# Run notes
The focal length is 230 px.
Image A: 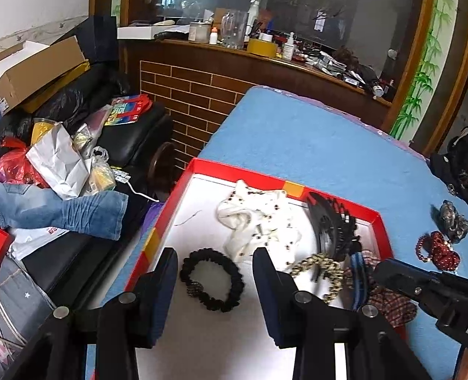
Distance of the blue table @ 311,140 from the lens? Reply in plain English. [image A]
The blue table @ 311,140 sits about 0.445 meters away.
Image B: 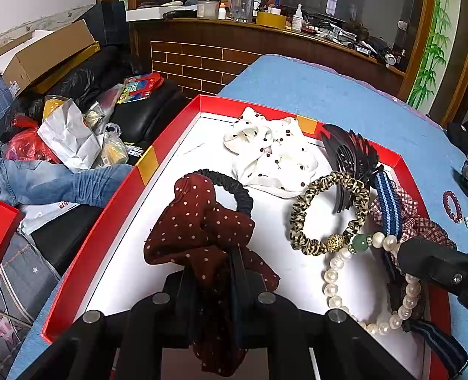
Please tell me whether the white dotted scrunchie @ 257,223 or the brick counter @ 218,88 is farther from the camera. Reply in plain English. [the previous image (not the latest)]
The more distant is the brick counter.
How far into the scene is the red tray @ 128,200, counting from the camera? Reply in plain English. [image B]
Roughly 0.145 meters from the viewpoint.
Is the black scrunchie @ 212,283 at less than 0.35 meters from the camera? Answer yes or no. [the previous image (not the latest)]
Yes
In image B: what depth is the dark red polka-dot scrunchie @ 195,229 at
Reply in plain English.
Close to 0.109 meters.
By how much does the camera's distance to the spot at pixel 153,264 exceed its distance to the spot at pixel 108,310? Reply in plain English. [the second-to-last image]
The gap is 0.119 meters.
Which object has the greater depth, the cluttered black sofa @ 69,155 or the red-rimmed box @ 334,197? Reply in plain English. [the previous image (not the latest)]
I think the cluttered black sofa.
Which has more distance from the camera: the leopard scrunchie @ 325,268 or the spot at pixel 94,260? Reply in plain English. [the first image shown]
That's the spot at pixel 94,260.
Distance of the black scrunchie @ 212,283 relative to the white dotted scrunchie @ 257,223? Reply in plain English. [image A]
About 0.067 meters, straight-line.
